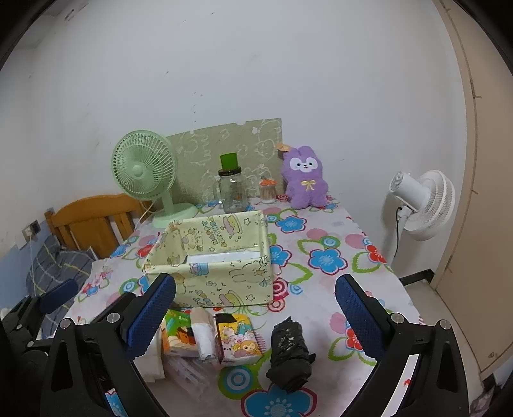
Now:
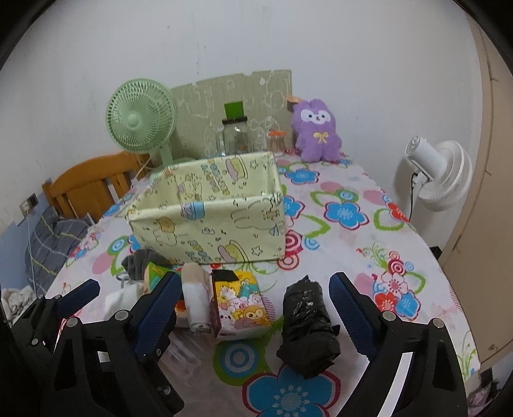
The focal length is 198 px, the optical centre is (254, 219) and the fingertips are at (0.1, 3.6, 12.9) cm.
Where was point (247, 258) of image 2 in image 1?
[242, 303]
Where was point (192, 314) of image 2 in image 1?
[202, 347]
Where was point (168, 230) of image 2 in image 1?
[178, 282]
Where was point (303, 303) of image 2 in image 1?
[285, 338]
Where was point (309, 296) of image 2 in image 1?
[290, 333]
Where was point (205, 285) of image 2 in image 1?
[210, 325]
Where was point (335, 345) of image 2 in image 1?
[307, 368]
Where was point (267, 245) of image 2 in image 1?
[258, 293]
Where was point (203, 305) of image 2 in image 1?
[209, 340]
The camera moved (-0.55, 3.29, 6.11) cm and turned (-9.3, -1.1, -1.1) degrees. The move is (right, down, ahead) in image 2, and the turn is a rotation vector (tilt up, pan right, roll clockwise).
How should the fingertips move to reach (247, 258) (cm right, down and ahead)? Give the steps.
Match in image 1: (242, 303)
Lens distortion: small
With the camera's turn undone = (242, 303) rotated by (9.3, 1.1, 1.1) degrees = (245, 267)
Shift in y = 267 - 258 = 9 px, too small to triangulate
Depth by eye ≈ 24.6 cm
Right of the camera = (x - centre x) * depth / focal length = (247 - 254) * 24.6 / 198 = -0.9 cm
Down from the camera = (y - centre y) * depth / focal length = (258 - 219) * 24.6 / 198 = 4.8 cm
From the fingertips = (right, down, depth) - fingertips = (-0.9, 4.8, 24.6) - (0.1, 3.6, 12.9) = (-1.0, 1.2, 11.7) cm
Between the fingers? no
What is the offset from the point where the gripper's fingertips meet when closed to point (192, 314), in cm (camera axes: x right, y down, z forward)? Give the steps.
Match in image 1: (202, 347)
Lens distortion: too large to triangulate
Depth by eye ≈ 16.3 cm
Right of the camera ≈ -5.8 cm
Down from the camera ≈ 8.8 cm
From the fingertips = (right, down, depth) - fingertips = (-5.8, 8.8, 16.3) - (0.1, 3.6, 12.9) = (-5.9, 5.2, 3.4) cm
Between the fingers? no
